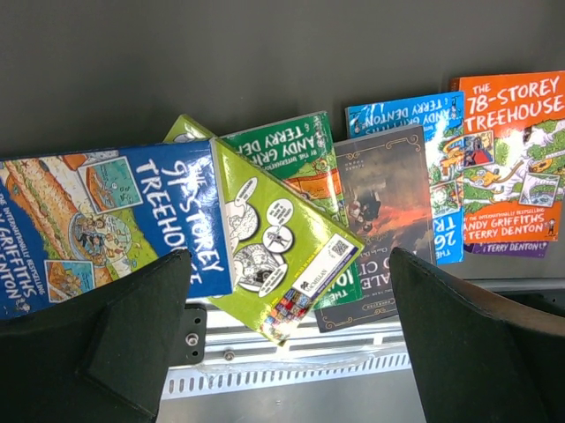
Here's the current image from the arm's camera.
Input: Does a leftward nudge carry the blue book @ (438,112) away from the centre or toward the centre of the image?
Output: toward the centre
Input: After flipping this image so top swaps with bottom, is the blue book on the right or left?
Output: right
